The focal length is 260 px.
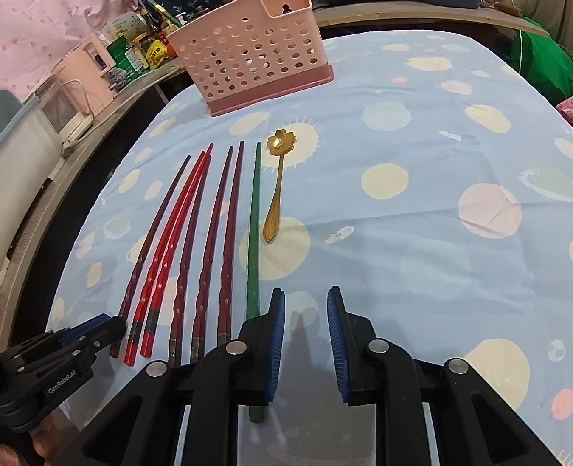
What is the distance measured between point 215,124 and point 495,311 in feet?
1.199

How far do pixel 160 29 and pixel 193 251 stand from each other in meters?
1.142

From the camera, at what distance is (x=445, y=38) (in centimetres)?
31.7

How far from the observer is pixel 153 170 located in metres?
0.325

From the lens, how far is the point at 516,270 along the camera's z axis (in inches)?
4.31

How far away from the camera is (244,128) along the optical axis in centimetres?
29.3

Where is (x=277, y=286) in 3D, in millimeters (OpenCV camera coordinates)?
(-6, 34, 165)

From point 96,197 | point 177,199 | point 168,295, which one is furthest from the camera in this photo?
point 96,197

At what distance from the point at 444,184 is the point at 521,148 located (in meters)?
0.097

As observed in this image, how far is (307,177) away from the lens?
209mm

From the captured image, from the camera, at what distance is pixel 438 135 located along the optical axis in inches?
7.25

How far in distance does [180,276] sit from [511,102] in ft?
1.219

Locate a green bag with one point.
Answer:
(546, 57)

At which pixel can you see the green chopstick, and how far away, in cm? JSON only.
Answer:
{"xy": [254, 227], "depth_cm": 19.9}

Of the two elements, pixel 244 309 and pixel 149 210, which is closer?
pixel 244 309

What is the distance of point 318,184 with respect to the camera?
0.659ft

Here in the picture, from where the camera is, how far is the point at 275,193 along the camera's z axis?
0.211 m

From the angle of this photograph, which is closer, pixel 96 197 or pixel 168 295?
pixel 168 295

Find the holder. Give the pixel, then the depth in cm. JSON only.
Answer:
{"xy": [257, 57], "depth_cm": 27.6}

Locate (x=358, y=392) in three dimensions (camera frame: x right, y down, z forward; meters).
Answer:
(0.019, 0.045, 0.062)
